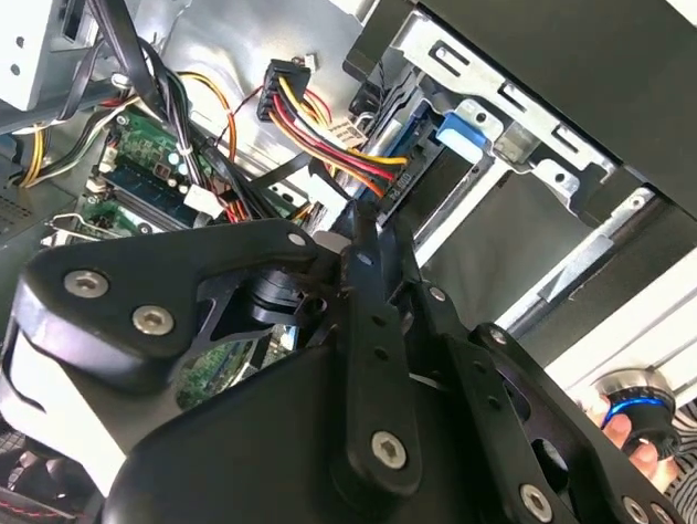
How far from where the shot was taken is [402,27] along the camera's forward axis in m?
0.126

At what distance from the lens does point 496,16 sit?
11.9 centimetres

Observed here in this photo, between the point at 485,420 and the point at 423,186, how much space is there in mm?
104

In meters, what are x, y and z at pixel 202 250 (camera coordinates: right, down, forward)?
(-0.031, -0.002, 0.092)

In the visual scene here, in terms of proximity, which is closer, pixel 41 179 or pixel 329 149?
pixel 329 149

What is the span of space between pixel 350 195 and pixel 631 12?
103 mm

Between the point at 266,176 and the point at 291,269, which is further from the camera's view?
the point at 266,176

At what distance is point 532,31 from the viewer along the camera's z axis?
0.120 meters

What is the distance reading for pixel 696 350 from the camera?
0.376 metres

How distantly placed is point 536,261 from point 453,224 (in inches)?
2.07

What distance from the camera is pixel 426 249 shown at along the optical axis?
0.577 ft

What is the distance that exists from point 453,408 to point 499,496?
0.076ft

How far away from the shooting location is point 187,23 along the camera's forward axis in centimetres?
28.4

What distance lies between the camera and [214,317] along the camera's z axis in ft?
0.335

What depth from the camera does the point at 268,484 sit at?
5.9 cm

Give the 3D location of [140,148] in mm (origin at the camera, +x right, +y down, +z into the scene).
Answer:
(-149, -81, 311)

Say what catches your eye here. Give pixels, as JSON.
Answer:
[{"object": "wire plug", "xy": [287, 84]}]

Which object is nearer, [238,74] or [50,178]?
[238,74]
